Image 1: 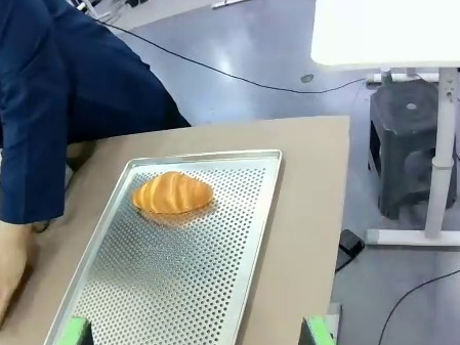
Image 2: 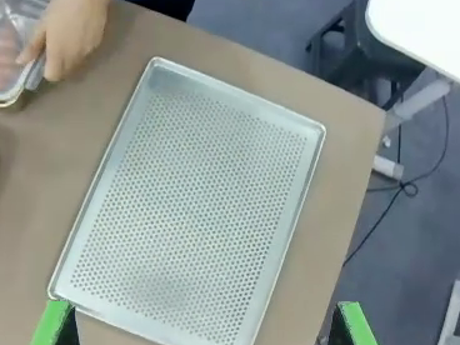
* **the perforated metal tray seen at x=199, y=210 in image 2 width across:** 309 mm
